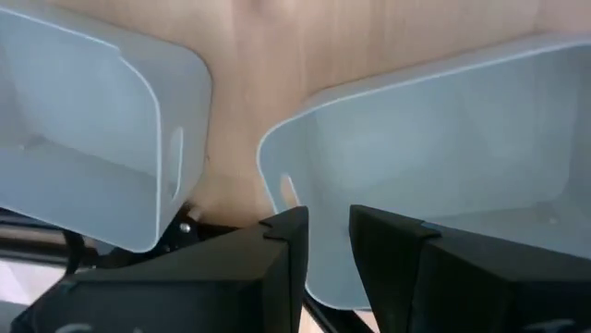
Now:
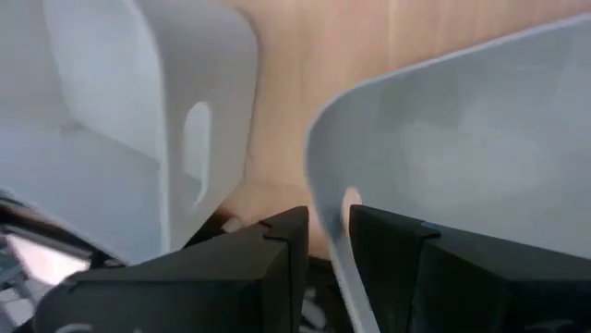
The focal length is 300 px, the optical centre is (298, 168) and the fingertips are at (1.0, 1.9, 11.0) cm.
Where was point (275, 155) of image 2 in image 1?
[226, 156]
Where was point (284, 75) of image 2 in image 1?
[231, 100]
